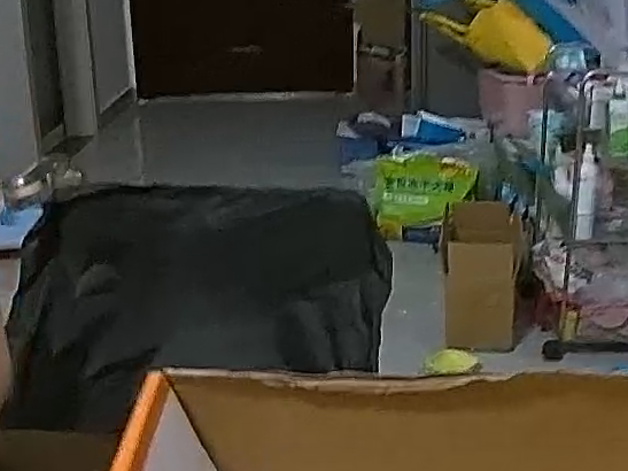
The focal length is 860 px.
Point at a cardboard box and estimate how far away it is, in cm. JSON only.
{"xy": [481, 252], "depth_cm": 193.3}
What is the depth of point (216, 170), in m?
3.475
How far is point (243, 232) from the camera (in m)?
1.094
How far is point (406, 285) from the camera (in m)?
2.219
